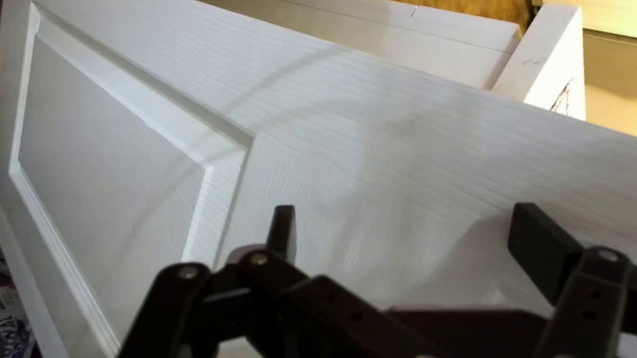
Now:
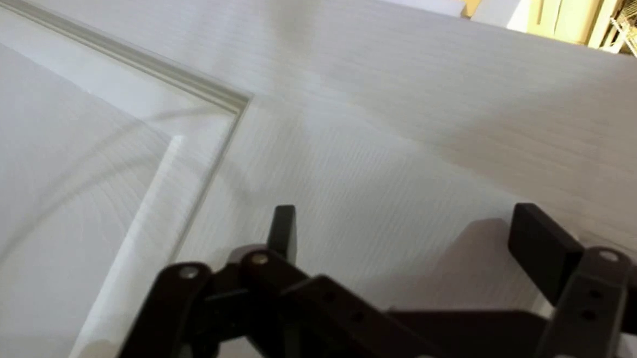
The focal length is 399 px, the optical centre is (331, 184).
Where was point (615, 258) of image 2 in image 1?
on the gripper
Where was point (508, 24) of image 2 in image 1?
[556, 49]
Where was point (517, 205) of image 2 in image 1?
on the gripper
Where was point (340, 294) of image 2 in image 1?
on the gripper
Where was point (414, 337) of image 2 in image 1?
on the gripper
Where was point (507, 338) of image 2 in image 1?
on the gripper
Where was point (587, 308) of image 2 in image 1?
on the gripper
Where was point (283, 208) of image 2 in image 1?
on the gripper
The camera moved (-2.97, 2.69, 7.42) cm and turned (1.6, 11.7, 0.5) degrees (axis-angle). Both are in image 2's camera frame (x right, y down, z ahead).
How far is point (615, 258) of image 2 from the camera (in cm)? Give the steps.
Same point in image 1: it moves with the camera, so can't triangulate
Depth by eye ≈ 11.6 cm
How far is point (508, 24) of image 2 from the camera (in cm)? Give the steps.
Same point in image 1: (556, 49)
Lens distortion: small
Without the rotation = (556, 49) rotated by (-1.6, -11.7, -0.5) degrees = (456, 71)
Shift in x = 456 − 508 = -52 px
Pixels from centre = 456 − 331 = 125 px
Depth = (focal length × move right − pixels from centre × move ahead) / shift = (399 × (-2.97) − 125 × 7.42) / (-52) = (-1185.03 − 927.5) / (-52) = -2112.53 / (-52) = 40.6 cm
